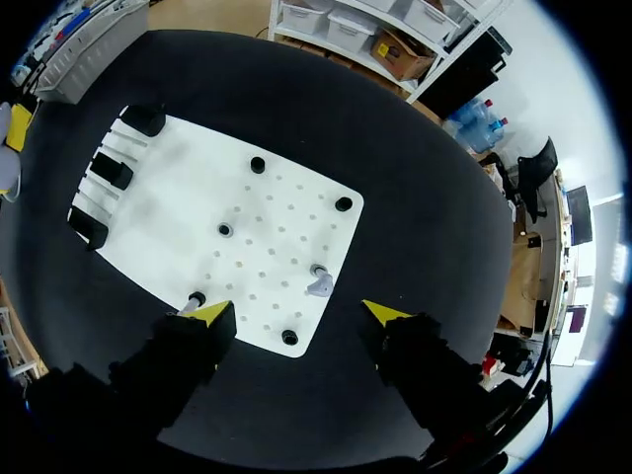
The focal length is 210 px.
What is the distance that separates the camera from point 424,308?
0.631 ft

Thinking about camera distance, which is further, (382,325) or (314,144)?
(314,144)

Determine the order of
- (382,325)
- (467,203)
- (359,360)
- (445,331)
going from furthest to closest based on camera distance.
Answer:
(467,203), (445,331), (359,360), (382,325)

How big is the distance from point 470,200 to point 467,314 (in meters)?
0.163

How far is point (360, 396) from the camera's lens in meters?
0.165

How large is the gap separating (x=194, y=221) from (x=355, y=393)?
22.9 cm

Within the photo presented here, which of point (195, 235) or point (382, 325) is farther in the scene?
point (195, 235)

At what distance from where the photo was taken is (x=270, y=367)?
0.155 meters

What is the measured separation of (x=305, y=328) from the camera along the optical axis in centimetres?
16.1

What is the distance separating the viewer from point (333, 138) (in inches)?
7.67

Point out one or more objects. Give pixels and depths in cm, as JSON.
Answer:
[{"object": "lavender earbud", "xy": [318, 286], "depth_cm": 13.4}, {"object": "board", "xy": [258, 197], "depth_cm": 16.8}]

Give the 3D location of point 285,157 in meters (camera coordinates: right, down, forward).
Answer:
(-0.016, -0.067, 0.183)

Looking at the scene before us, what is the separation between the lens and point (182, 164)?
0.157m

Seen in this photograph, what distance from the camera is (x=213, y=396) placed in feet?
0.456

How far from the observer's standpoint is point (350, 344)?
0.171 metres

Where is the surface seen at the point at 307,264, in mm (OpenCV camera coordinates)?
(3, 28, 169)

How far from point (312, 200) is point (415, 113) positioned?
209 mm

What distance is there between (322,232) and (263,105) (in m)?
0.144
